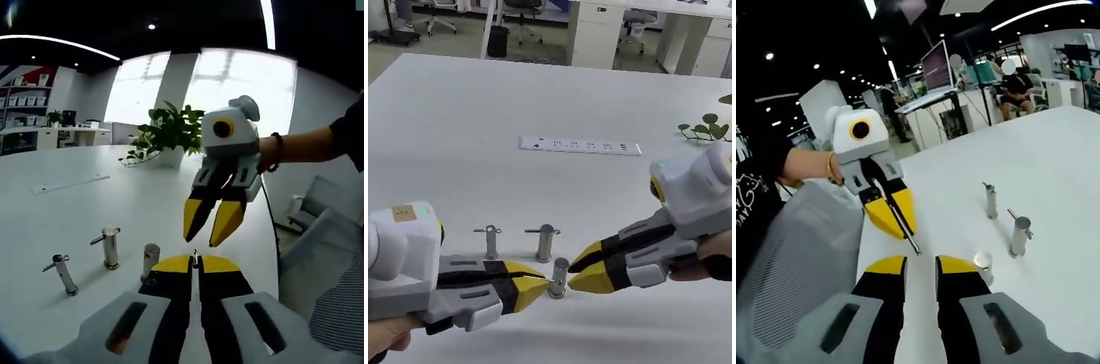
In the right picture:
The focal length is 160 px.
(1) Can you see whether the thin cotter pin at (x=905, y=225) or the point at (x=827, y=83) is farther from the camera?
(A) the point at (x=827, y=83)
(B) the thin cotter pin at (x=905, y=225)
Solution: A
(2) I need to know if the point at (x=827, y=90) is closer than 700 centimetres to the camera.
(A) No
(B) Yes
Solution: B
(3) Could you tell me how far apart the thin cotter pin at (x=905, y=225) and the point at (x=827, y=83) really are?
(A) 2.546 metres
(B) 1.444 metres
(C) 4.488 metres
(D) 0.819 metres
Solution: C
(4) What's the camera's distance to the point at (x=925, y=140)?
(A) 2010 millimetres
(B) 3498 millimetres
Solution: A
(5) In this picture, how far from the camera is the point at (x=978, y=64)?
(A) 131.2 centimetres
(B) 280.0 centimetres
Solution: A
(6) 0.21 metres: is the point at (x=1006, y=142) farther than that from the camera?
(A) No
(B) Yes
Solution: B
